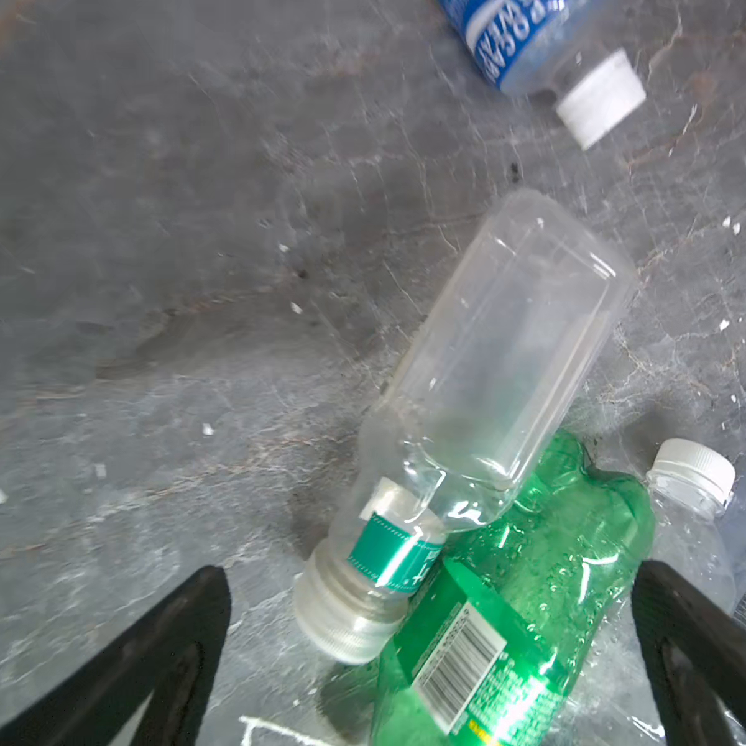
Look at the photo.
Laterally, the blue-labelled bottle seen at x=535, y=48 lies away from the gripper tips by 4.1 cm to the right.
Using the gripper's own axes, the move from the fingertips to the green bottle seen at x=481, y=661 is 1.6 cm to the right, 5.4 cm down and 1.6 cm forward.
Horizontally, the green-printed label seen at x=394, y=557 is offset from the gripper to the left.
In the wrist camera frame, the gripper points at the blue-labelled bottle seen at x=535, y=48 by going up.
